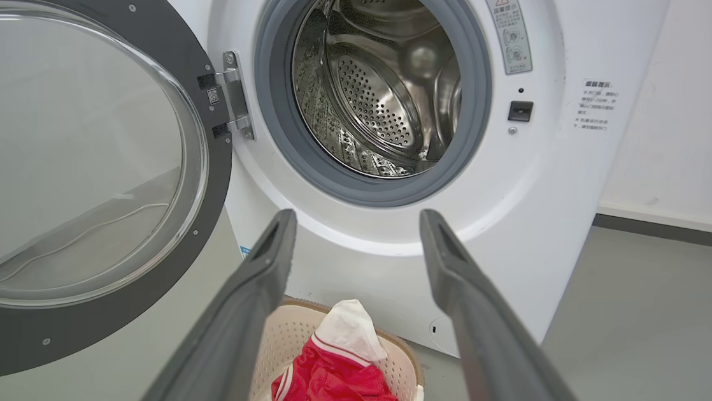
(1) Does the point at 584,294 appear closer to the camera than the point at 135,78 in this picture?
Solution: no
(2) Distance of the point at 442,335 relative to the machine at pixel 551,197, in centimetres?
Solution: about 32.6 centimeters
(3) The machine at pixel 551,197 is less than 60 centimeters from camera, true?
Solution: yes
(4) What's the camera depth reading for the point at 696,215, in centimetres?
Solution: about 81.1 centimeters
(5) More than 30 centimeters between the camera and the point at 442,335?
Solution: yes
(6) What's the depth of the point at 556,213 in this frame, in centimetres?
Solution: about 37.4 centimeters
